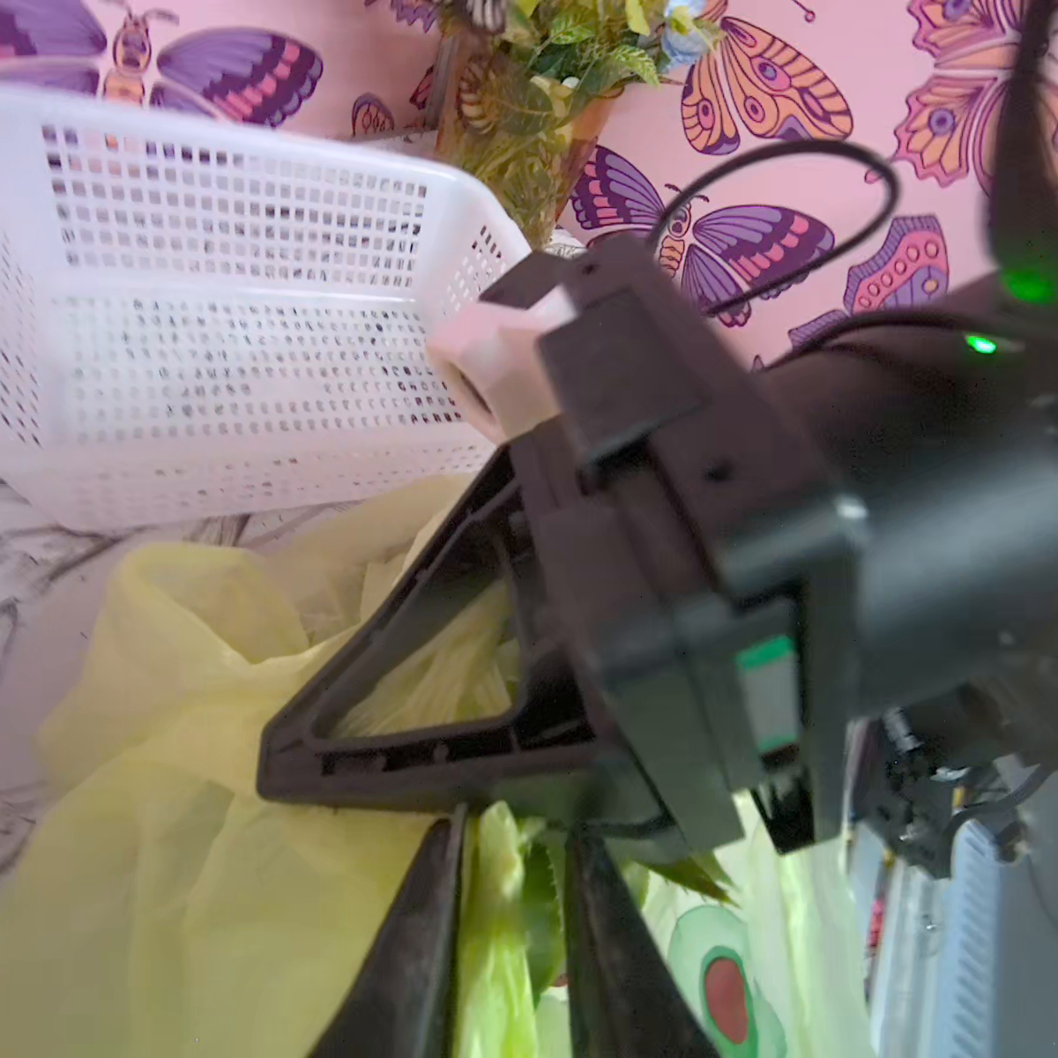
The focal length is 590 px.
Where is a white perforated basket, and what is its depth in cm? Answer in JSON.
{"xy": [167, 292], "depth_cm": 43.0}
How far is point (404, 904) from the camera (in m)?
0.07
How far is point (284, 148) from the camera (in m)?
0.41
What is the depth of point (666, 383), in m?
0.07
